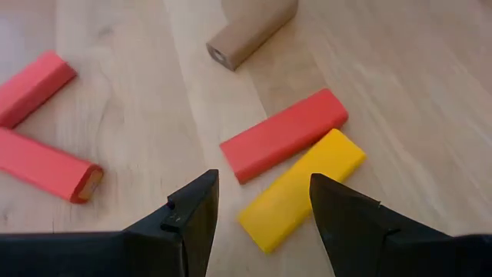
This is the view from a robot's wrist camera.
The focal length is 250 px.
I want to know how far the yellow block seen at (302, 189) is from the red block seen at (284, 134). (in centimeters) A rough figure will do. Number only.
3

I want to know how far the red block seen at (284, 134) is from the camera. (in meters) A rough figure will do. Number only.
0.14

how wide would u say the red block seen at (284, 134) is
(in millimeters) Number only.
25

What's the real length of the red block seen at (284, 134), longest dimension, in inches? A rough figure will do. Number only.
3

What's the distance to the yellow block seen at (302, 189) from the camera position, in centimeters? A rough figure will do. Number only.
13

